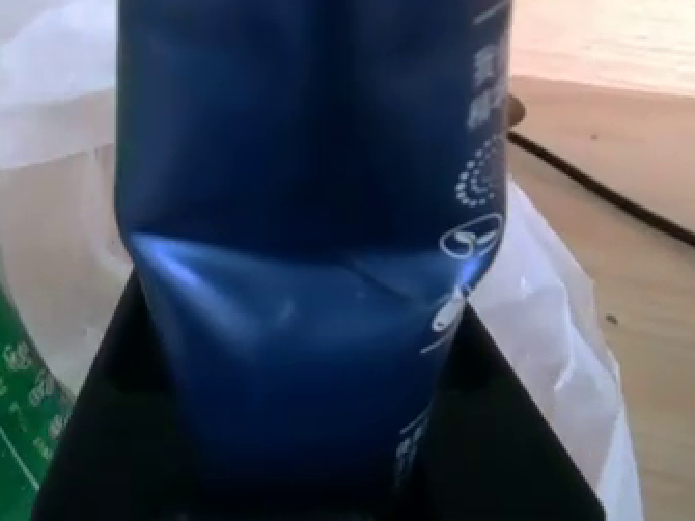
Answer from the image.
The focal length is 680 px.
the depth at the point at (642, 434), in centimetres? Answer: 21.6 cm
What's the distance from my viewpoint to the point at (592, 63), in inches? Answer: 14.6 in
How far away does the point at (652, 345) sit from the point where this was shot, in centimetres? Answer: 24.4 cm
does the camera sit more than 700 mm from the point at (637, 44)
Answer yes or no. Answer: no
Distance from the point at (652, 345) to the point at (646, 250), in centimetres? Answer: 5.2 cm
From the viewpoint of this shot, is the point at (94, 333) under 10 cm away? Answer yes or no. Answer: no
